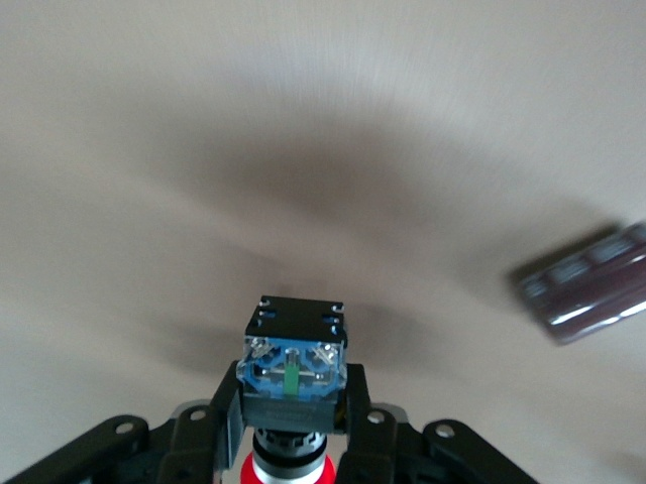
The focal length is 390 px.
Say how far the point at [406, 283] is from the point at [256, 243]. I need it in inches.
That's roughly 2.7 inches.
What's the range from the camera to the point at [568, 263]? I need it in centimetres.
Roughly 15.3 centimetres.
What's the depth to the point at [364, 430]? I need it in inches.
About 4.4 inches from the camera.
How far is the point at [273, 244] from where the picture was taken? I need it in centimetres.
About 17.0 centimetres.
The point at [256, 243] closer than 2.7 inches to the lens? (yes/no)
No.
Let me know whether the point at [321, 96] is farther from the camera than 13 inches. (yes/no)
No.
